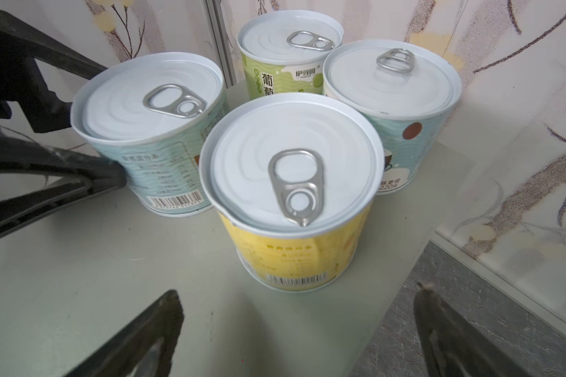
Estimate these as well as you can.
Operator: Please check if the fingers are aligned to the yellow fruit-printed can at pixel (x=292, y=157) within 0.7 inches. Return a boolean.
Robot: False
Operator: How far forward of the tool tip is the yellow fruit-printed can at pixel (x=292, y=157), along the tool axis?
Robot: 1.2 inches.
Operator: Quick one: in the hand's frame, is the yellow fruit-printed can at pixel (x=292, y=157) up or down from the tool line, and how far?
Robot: Up: 1.8 inches.
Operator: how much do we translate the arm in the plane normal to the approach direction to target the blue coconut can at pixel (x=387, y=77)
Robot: Right: 2.1 inches and up: 2.8 inches.
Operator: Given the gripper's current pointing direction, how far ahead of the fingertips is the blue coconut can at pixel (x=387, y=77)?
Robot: 3.2 inches.
